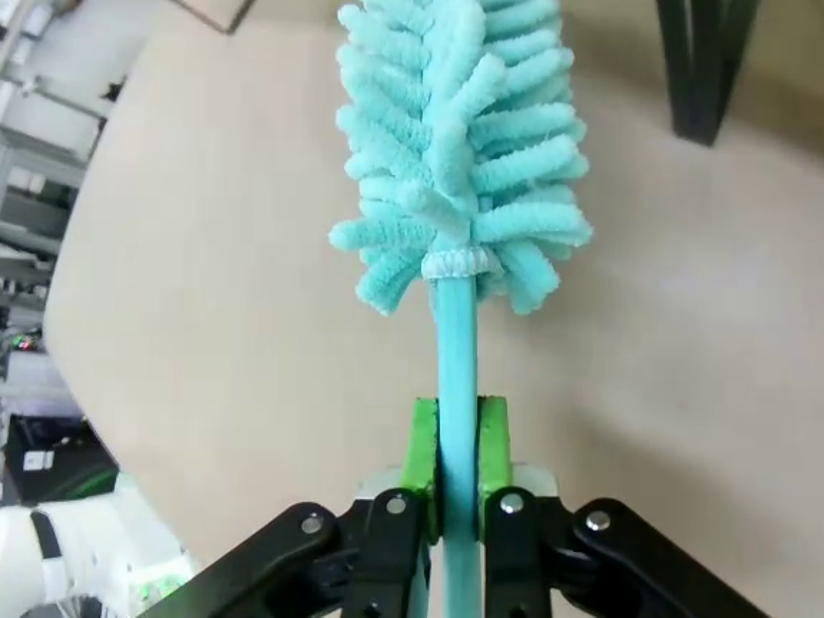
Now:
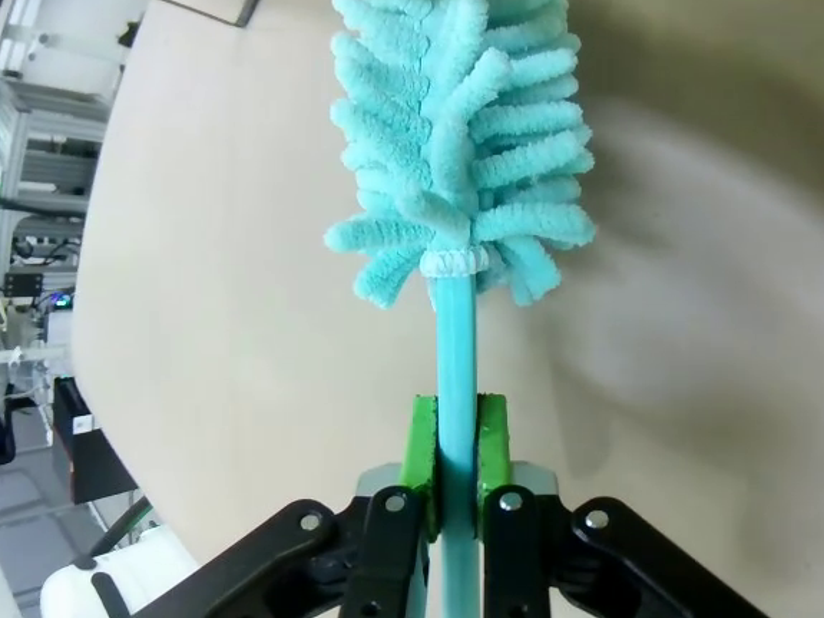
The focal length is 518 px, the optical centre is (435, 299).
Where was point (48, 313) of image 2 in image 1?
[9, 352]
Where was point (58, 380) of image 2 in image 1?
[13, 418]
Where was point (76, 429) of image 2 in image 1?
[27, 465]
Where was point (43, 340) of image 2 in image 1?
[3, 378]
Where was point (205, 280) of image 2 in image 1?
[178, 215]
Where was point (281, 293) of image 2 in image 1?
[237, 208]
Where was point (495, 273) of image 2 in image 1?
moved
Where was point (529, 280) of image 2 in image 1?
moved
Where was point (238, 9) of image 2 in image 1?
[230, 17]
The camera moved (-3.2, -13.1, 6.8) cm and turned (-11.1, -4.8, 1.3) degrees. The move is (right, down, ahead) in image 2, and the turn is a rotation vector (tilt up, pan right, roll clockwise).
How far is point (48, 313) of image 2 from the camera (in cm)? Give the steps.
Same point in image 1: (9, 352)
Lens distortion: too large to triangulate
Depth by eye ≈ 169.9 cm
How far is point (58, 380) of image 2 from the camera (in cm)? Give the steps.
Same point in image 1: (13, 418)
Lens distortion: too large to triangulate
Depth by eye ≈ 160.0 cm
